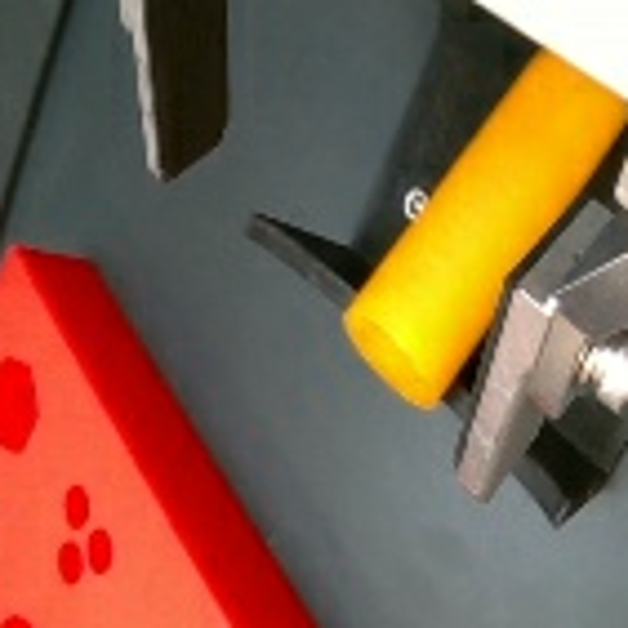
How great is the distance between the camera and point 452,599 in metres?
0.270

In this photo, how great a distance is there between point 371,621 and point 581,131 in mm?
162

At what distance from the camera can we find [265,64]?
327 millimetres

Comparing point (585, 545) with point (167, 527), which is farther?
point (167, 527)

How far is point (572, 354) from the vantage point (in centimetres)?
10.5

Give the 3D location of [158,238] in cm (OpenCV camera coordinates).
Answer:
(-7.9, -2.8, 35.5)

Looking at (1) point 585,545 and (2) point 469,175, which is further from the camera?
(1) point 585,545

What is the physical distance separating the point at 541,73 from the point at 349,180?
0.301 feet

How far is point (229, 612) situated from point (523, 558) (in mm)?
113

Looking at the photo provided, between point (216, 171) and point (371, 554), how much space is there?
153 mm

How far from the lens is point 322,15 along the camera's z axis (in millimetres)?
313

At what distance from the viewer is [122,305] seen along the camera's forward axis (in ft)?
1.199

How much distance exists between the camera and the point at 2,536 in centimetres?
33.2

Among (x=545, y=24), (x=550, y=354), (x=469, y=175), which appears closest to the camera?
(x=545, y=24)

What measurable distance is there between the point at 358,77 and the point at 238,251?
8.0 centimetres

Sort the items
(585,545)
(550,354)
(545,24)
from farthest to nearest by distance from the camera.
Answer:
(585,545), (550,354), (545,24)

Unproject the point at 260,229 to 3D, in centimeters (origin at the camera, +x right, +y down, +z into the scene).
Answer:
(-1.8, -2.1, 23.5)

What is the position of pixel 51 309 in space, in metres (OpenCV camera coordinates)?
(-0.123, -0.001, 0.322)

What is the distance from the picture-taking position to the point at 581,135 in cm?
22.3

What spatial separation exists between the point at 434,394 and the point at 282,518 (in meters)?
0.130

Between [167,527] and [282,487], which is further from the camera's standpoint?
[282,487]

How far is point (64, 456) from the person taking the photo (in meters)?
0.310

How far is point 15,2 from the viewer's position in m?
0.381
